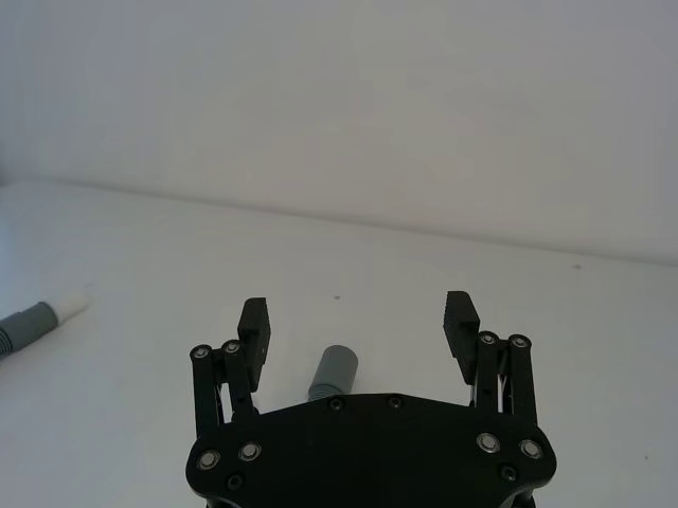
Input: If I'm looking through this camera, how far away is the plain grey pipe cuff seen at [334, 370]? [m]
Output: 0.283m
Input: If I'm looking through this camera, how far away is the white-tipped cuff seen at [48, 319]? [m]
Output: 0.346m
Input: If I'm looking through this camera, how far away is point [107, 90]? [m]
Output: 0.549m
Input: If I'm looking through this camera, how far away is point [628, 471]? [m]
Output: 0.240m
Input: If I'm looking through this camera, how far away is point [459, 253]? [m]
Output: 0.434m
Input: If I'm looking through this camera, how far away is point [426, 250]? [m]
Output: 0.439m
